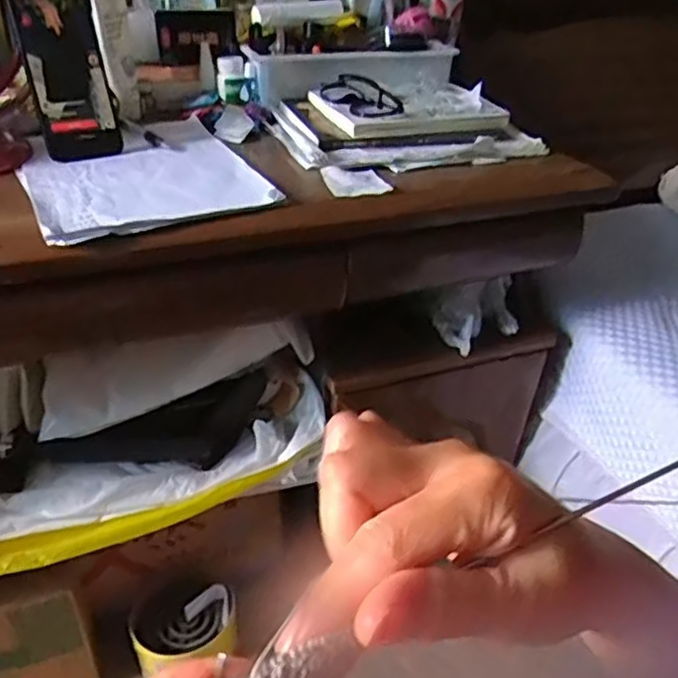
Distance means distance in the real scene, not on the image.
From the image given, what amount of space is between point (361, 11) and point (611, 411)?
64.0cm

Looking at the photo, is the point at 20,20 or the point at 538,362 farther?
the point at 538,362

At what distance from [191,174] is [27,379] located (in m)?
0.28

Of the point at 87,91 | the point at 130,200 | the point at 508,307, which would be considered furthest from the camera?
the point at 508,307

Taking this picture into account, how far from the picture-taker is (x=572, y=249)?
78.4 centimetres

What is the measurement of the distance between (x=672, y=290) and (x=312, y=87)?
0.61 meters

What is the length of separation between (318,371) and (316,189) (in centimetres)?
22.9

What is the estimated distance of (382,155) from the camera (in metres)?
0.70

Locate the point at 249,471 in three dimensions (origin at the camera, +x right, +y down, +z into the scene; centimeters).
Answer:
(-10.2, 15.1, 74.5)

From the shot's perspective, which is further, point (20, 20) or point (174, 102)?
point (174, 102)

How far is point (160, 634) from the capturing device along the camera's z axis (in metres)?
0.89

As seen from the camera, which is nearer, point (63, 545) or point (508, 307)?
point (63, 545)

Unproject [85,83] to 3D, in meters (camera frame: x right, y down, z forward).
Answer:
(-0.263, -0.265, 0.684)

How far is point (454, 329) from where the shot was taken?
79.0 cm

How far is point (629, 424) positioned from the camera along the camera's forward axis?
0.77 m

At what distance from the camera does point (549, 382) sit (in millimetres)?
885

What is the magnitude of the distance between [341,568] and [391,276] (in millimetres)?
651

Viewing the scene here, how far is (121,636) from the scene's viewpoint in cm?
91.5

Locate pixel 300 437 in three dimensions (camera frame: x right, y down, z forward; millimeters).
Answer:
(-45, 115, 766)

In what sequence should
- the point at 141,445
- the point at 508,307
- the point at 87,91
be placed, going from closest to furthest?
the point at 87,91, the point at 141,445, the point at 508,307

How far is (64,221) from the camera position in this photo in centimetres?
55.7

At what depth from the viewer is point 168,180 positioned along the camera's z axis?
64.2 cm

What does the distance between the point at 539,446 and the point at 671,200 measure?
54.8cm
